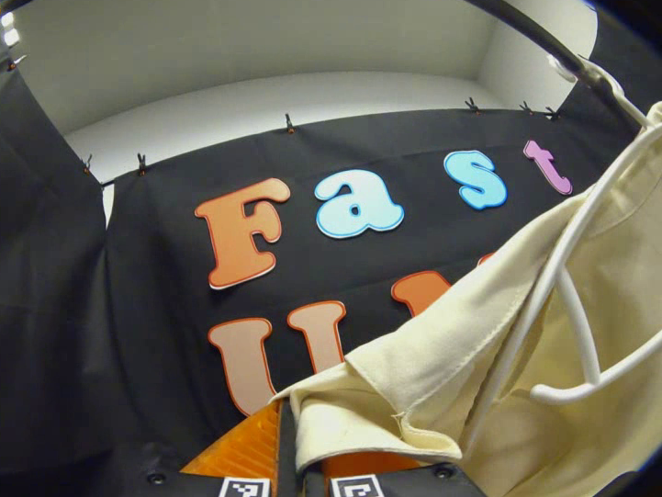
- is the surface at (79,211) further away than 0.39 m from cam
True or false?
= true
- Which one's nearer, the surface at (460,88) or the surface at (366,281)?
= surface at (366,281)
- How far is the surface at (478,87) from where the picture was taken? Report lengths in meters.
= 1.91
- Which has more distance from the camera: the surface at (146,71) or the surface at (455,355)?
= surface at (146,71)
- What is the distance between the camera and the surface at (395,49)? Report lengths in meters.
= 1.70
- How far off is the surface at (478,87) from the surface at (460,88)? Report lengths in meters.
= 0.26
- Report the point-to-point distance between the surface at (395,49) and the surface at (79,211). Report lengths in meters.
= 2.29
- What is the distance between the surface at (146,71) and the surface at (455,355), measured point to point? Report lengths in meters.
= 2.11
